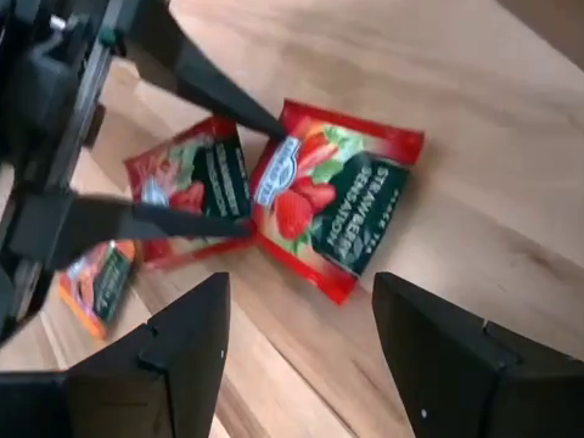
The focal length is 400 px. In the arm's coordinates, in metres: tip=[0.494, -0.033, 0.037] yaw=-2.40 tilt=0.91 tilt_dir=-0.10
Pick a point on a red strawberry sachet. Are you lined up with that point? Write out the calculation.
Red strawberry sachet: pixel (330, 175)
Spot straight below the gripper: (375, 295)
Error right in the image ≈ -0.014 m
Error up in the image ≈ 0.047 m
Image right, in the arm's axes = (cos(yaw), sin(yaw)) = (cos(-2.40), sin(-2.40)) = (-0.737, -0.675)
Image up, in the arm's axes = (-sin(yaw), cos(yaw)) = (0.675, -0.737)
Move = error right * image right + error up * image up = -0.014 * (-0.737, -0.675) + 0.047 * (0.675, -0.737) = (0.042, -0.025) m
New position = tip + move = (0.494, -0.033) + (0.042, -0.025) = (0.536, -0.058) m
Distance to move = sqrt(0.042^2 + (-0.025)^2) = 0.049 m
Lined up (within 0.02 m)? 0.049 >= 0.02, so no
